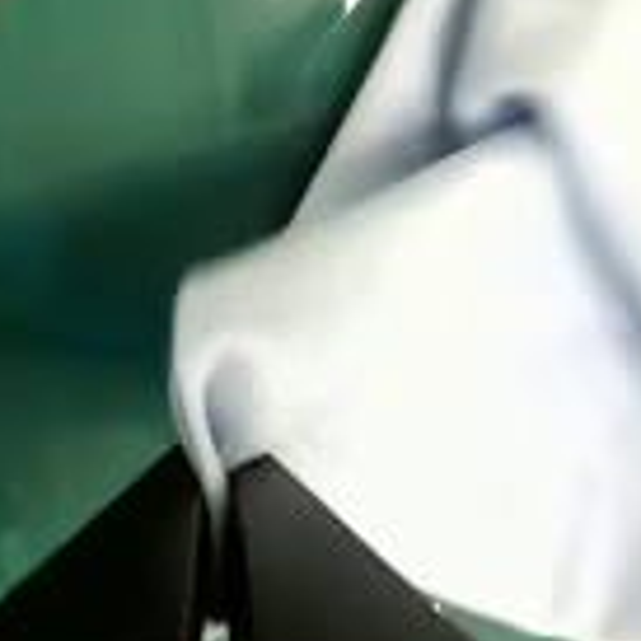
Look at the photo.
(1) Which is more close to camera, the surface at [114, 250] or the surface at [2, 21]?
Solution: the surface at [2, 21]
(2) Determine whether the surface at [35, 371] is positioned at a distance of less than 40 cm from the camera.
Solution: yes
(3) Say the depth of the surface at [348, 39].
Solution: about 21 cm
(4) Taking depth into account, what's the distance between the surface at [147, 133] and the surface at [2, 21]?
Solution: about 3 cm
